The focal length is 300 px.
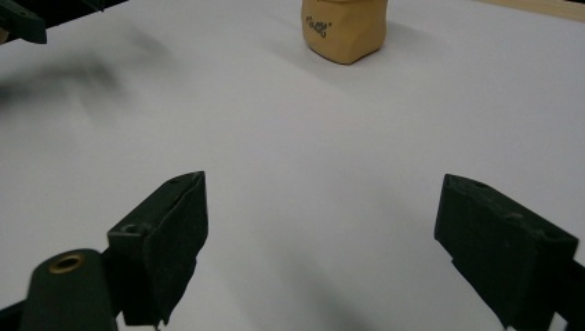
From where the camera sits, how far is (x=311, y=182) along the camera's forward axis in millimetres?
202

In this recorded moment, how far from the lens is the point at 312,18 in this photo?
0.279 m

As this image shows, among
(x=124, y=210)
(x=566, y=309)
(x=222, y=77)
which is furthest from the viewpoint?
(x=222, y=77)

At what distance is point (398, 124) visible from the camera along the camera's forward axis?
0.224 metres

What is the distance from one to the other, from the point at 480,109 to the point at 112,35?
475mm

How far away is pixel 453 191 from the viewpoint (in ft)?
0.285

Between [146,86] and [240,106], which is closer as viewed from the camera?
[240,106]

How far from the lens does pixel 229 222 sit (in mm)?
192

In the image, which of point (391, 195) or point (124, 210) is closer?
point (391, 195)

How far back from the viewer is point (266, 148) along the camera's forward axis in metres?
0.231

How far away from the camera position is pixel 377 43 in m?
0.286

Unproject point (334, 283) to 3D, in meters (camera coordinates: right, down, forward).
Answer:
(0.022, 0.062, 0.157)

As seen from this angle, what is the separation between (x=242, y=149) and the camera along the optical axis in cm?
23.5

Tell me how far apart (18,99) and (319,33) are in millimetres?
351

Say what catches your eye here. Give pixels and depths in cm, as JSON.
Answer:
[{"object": "cup", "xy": [345, 28], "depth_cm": 26.1}]

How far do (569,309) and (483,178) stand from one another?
0.135 metres

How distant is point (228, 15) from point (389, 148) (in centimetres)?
32.4

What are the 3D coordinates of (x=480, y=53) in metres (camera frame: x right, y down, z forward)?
(0.170, -0.101, 0.268)
